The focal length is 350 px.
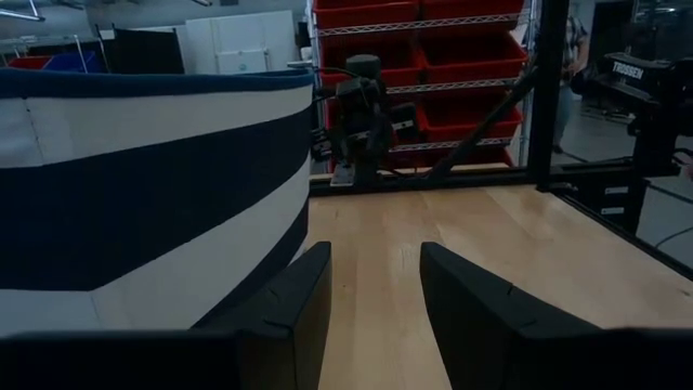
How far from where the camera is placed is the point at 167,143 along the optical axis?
0.648 ft

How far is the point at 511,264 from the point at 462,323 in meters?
0.421

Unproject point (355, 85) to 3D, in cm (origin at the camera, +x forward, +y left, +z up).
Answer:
(56.6, -1.0, 18.3)

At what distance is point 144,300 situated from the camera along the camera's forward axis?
0.204 m

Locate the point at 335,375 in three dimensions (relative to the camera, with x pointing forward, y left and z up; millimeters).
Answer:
(304, 12, -154)

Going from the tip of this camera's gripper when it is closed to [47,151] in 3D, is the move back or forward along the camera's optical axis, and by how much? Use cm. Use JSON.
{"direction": "forward", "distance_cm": 3.8}

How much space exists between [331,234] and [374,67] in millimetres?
298

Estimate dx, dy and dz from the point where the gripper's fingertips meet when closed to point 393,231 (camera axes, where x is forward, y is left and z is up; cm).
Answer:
(46.9, -6.3, -3.4)

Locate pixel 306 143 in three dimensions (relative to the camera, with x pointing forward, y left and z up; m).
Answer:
(0.442, 0.053, 0.069)

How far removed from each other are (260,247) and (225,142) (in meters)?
0.134

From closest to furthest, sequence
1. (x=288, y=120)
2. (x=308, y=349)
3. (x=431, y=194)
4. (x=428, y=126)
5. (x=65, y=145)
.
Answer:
(x=308, y=349)
(x=65, y=145)
(x=288, y=120)
(x=431, y=194)
(x=428, y=126)

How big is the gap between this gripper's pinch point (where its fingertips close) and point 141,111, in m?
0.149

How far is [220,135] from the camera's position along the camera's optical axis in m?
0.239

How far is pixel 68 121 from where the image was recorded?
150 millimetres

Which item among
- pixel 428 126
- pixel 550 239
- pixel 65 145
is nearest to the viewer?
pixel 65 145

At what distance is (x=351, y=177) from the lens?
32.34 inches

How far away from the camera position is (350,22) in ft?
6.324

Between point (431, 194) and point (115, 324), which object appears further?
point (431, 194)

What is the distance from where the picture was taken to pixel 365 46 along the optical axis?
6.614 feet

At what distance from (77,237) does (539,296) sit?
1.358ft

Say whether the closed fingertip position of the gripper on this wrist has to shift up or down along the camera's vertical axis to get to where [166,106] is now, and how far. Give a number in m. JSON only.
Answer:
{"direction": "up", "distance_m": 0.069}

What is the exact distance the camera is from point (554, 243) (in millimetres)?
497

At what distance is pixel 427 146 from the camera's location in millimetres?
2019

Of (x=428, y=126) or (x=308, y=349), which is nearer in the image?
(x=308, y=349)

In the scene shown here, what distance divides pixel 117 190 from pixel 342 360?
23.7cm

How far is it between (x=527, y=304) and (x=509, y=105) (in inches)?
29.03
